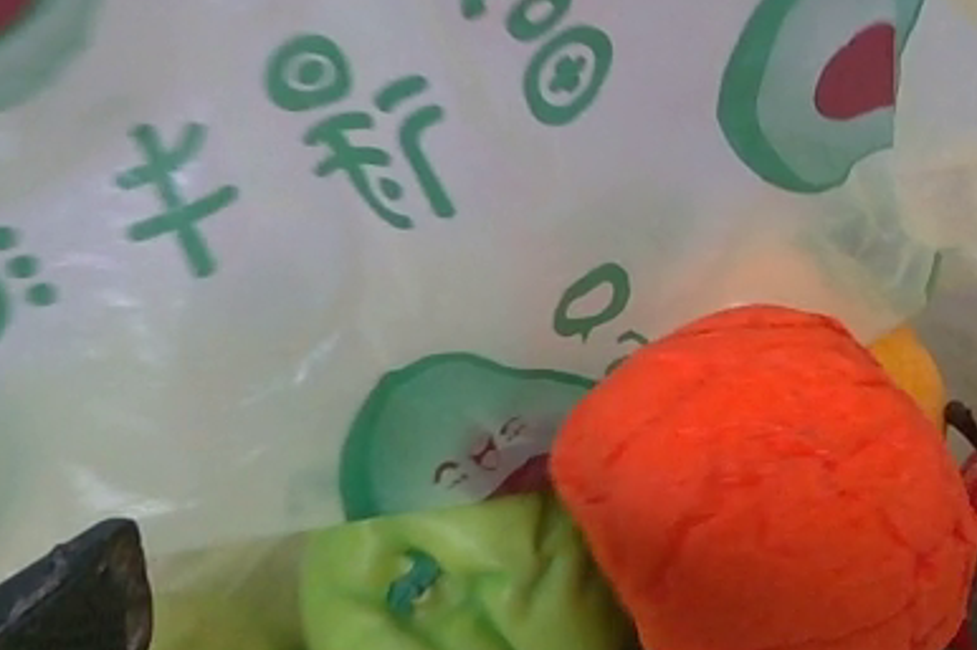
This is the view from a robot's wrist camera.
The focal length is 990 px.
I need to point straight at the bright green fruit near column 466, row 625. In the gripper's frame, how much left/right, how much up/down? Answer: 1.6 centimetres to the left and 7.0 centimetres down.
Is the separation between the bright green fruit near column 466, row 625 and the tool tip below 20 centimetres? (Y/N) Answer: Y.
